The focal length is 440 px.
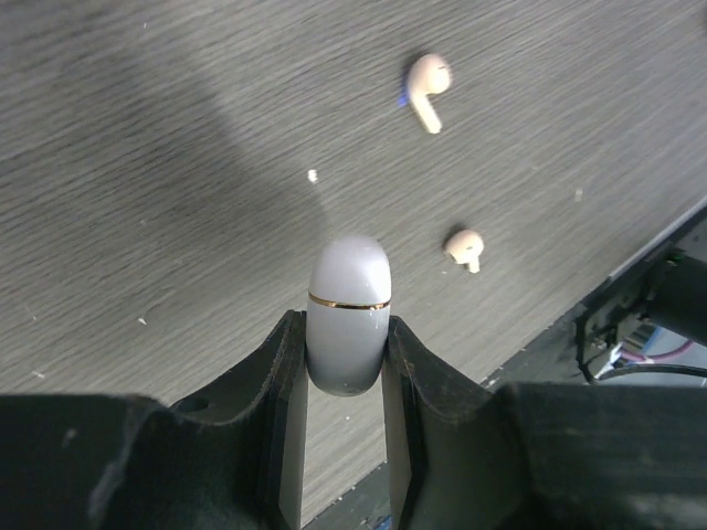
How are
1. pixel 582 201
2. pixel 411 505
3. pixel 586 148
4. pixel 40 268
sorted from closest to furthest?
pixel 411 505 → pixel 40 268 → pixel 586 148 → pixel 582 201

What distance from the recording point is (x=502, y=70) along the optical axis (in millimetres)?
192

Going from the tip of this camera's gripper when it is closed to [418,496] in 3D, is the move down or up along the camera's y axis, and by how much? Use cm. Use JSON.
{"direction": "down", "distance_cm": 2.0}

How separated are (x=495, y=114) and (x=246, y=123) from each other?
0.119 metres

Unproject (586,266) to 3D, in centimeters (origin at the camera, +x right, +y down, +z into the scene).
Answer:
(16.6, 0.0, 30.9)

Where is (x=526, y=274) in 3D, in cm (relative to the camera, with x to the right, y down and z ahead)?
(10.7, 0.4, 27.0)

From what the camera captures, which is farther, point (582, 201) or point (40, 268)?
point (582, 201)

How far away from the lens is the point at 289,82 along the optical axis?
0.474ft

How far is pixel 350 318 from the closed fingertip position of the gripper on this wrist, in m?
0.040

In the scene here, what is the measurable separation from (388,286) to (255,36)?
0.288ft

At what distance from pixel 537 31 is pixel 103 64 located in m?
0.177

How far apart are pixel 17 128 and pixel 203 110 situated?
4.8 cm

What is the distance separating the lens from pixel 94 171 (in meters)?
0.125

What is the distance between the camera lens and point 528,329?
300mm

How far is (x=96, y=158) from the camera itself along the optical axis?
0.406ft

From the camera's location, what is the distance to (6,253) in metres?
0.121

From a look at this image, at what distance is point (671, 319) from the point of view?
0.347 m

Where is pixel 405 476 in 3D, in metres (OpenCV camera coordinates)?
(0.009, 0.038, 0.079)

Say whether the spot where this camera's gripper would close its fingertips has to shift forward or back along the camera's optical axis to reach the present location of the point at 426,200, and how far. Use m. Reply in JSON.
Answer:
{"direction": "forward", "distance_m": 0.050}

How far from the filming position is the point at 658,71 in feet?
0.848

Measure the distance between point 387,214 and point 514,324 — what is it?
0.146 metres

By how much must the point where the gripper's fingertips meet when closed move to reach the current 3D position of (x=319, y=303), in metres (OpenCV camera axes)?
(-0.006, -0.009, -0.038)

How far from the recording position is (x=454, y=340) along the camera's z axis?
10.12 inches

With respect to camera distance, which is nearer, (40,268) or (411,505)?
(411,505)

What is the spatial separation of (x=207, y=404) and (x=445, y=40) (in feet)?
0.530

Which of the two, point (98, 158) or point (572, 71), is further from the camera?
point (572, 71)

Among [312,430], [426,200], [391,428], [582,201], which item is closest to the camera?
[391,428]
